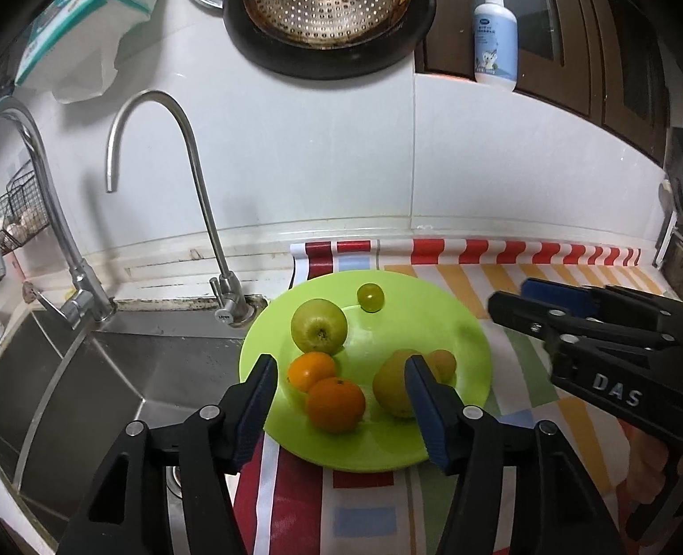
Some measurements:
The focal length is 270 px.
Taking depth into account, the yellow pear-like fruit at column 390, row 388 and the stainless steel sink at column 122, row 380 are 31.6 centimeters apart.
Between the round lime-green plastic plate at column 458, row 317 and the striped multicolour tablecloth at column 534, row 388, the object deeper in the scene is the round lime-green plastic plate.
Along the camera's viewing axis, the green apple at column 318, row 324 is 21.7 centimeters out.
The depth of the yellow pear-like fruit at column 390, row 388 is 16.6 centimeters.
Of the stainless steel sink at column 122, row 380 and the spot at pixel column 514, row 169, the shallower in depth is the stainless steel sink at column 122, row 380.
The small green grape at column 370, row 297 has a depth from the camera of 27.1 centimeters.
